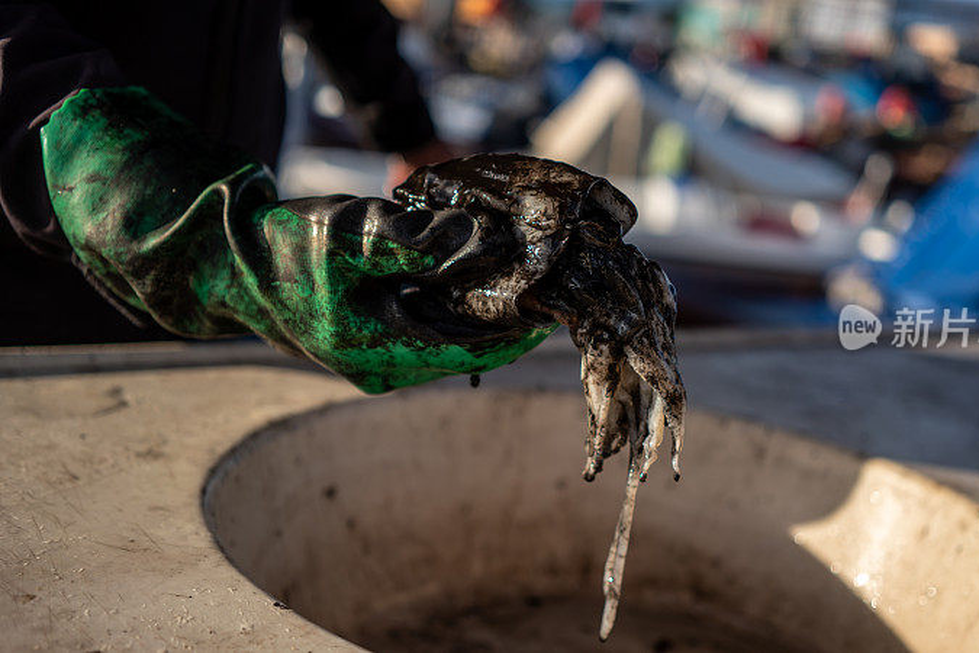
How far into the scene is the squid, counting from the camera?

0.667 metres

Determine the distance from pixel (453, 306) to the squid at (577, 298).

0.066 metres

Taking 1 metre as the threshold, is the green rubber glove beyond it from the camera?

no

